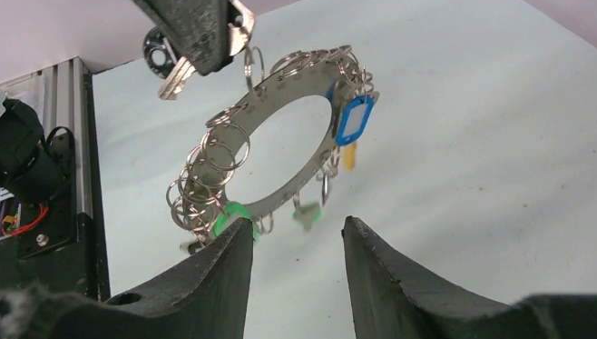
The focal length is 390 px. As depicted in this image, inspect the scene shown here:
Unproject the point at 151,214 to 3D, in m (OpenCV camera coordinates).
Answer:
(-0.184, 0.056, 0.488)

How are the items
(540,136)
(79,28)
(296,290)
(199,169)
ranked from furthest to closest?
1. (79,28)
2. (540,136)
3. (296,290)
4. (199,169)

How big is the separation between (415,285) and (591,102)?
544 millimetres

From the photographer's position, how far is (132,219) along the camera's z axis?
0.487 metres

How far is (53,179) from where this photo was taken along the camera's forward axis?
0.500 metres

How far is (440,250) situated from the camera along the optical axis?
40.3cm

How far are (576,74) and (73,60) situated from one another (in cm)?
82.0

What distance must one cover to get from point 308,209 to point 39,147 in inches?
13.70

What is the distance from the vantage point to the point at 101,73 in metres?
0.689

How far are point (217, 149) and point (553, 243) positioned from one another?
372 mm

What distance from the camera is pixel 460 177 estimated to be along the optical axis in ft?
1.481

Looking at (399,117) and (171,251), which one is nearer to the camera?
(171,251)

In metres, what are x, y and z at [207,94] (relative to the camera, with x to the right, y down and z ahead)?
(-0.141, -0.115, 0.608)

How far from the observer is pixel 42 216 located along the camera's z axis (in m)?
0.493

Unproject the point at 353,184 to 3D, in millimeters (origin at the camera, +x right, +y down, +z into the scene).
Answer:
(66, 19, 468)

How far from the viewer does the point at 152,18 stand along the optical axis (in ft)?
0.477

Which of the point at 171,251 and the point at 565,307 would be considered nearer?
the point at 565,307

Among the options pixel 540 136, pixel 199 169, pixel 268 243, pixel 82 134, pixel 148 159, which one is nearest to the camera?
pixel 199 169

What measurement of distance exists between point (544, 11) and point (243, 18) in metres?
0.641

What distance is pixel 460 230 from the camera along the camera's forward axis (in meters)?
0.412

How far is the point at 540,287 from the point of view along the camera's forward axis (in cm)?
36.5

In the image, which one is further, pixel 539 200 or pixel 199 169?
pixel 539 200

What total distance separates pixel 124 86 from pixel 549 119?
631 mm
